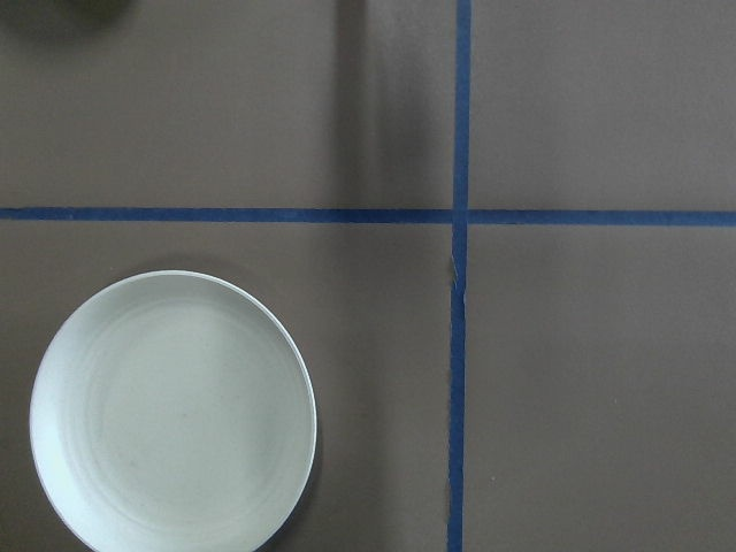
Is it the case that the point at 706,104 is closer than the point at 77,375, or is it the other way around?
the point at 706,104

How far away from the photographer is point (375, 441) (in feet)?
1.208

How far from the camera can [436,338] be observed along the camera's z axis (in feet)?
1.201

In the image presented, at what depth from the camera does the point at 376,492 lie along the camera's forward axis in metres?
0.366

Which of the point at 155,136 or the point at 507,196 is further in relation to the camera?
the point at 155,136

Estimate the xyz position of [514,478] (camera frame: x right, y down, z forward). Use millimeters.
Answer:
(97, 137, 356)

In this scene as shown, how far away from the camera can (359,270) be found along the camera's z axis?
37.4 centimetres

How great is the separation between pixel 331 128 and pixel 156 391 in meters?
0.228

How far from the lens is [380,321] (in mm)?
371

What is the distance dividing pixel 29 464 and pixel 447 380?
32.1 centimetres

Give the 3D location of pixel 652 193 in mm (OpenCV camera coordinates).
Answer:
(190, -54, 356)

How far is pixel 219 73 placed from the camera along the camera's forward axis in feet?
1.288

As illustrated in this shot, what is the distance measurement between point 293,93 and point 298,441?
0.809ft

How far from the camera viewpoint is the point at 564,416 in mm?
355

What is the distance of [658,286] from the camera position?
0.353 m

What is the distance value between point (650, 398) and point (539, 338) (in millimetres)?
80

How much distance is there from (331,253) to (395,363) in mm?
89

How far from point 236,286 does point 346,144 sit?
13.0cm

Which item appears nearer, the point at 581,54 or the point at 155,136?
the point at 581,54

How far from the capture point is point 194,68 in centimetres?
39.5

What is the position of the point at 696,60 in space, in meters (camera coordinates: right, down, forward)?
(0.220, -0.144, 0.357)
